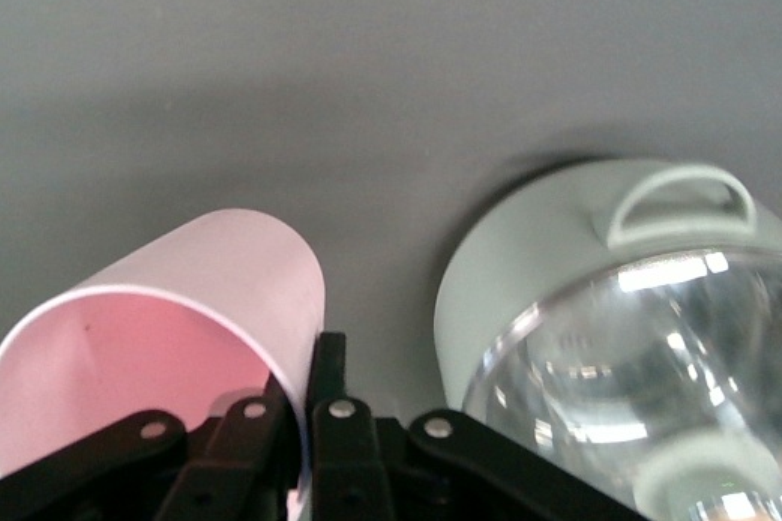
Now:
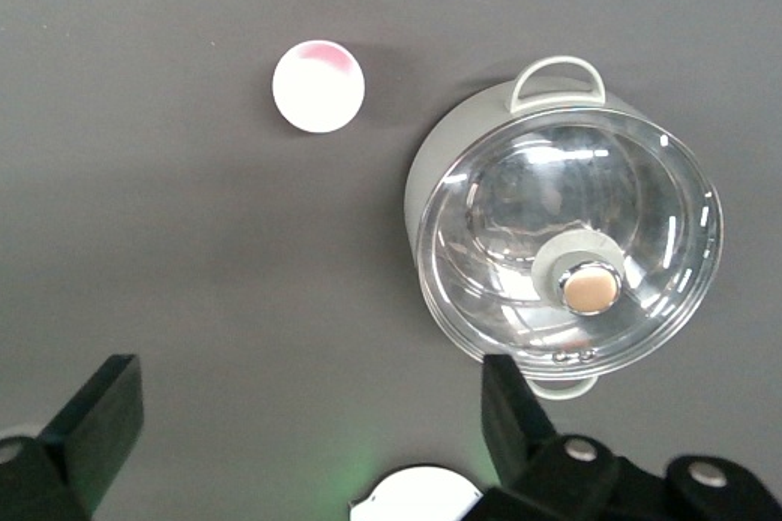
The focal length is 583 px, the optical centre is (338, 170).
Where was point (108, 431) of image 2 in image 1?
on the gripper
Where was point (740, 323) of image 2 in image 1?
out of view
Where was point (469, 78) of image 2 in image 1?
[525, 153]
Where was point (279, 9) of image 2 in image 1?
[259, 61]
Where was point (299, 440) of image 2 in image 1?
out of view
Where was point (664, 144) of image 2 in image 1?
out of view
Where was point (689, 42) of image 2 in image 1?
out of view
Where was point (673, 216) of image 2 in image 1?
out of view
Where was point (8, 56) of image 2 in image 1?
out of view
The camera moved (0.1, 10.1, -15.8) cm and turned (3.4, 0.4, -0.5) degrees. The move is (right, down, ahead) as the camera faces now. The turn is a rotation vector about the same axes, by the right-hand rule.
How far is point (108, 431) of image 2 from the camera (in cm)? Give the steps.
Match in image 1: it moves with the camera, so can't triangulate
Depth by eye ≈ 13.2 cm
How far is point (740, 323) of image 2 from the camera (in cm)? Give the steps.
Match in image 1: out of view, so can't triangulate
Depth by eye ≈ 62.7 cm
